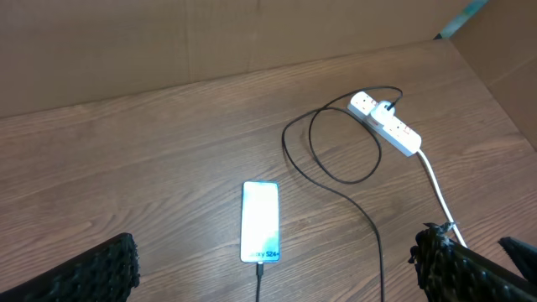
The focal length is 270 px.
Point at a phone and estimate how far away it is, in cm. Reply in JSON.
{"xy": [260, 229], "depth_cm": 53.9}
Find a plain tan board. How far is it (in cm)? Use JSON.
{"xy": [495, 41], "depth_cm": 82.8}
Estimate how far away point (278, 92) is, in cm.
69.6
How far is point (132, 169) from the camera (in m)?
0.545
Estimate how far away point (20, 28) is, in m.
0.408
